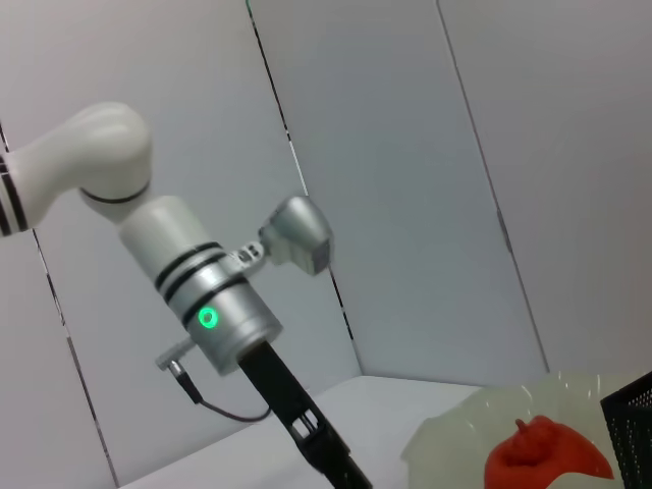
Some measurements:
* **the point at x=125, y=452 depth beyond the point at x=634, y=71:** 0.340 metres
* **the point at x=359, y=119 depth beyond the point at x=594, y=141:** 0.290 metres
* **the point at x=315, y=61 depth beyond the point at x=397, y=49:** 0.156 metres
* **depth of the point at x=215, y=217:** 0.959 metres
